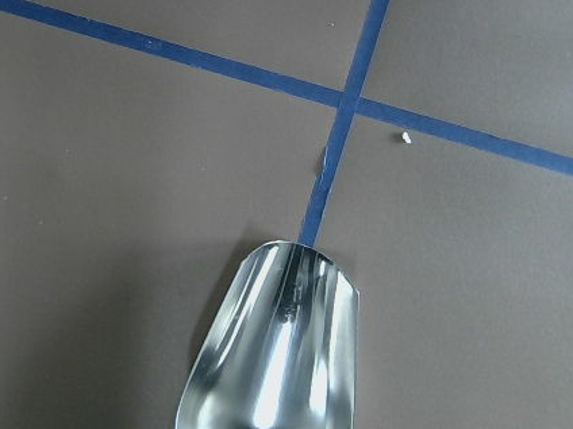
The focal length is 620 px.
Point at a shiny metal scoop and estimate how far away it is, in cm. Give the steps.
Position in the image: (268, 394)
Endpoints: (202, 350), (355, 354)
Span in pixels = √((355 - 202)² + (354 - 350)²) = 153 px
True span ≈ 9.0 cm
Depth = focal length × true span / span in pixels = 620 × 9.0 / 153 = 36.5 cm
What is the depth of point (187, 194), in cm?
37.3
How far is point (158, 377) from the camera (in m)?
0.378
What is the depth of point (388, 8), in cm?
36.6
